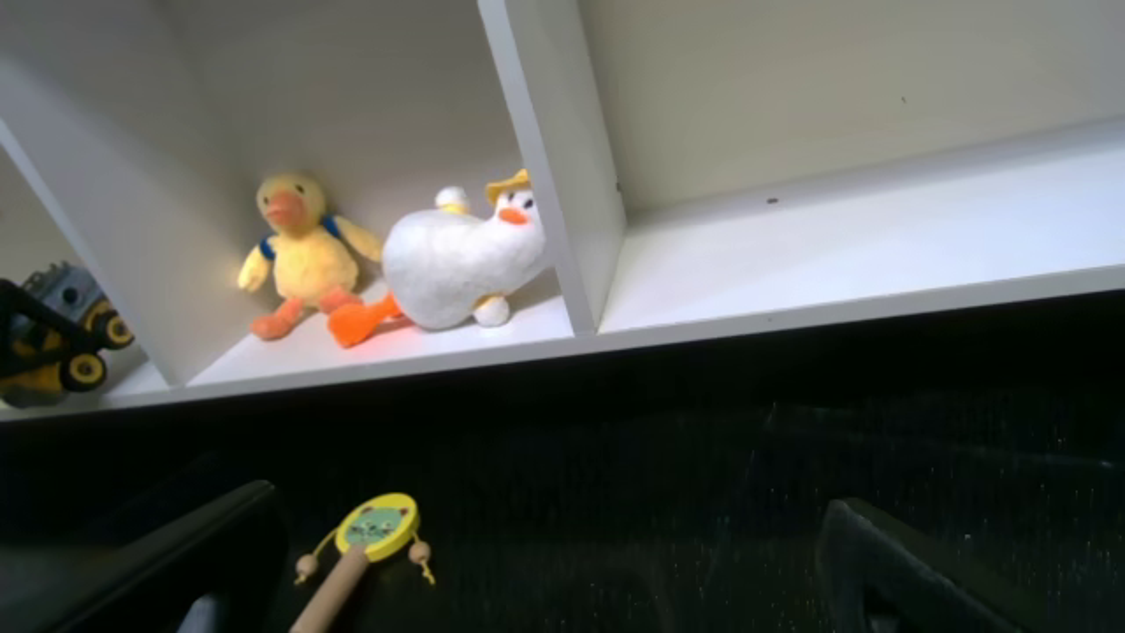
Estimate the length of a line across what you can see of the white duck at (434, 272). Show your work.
Physical size ≈ 6.6 cm
Opposite edges: (420, 212), (448, 326)
Size in pixels = sqrt((448 - 420)^2 + (326 - 212)^2) = 117 px
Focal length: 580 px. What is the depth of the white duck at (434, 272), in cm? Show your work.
Depth = focal length * physical size / size in pixels = 580 * 6.6 / 117 = 32.7 cm
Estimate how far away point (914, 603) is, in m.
0.072
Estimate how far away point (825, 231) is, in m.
0.307
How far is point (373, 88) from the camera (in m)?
0.378
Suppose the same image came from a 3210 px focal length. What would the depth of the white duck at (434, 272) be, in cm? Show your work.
Depth = focal length * physical size / size in pixels = 3210 * 6.6 / 117 = 181.1 cm
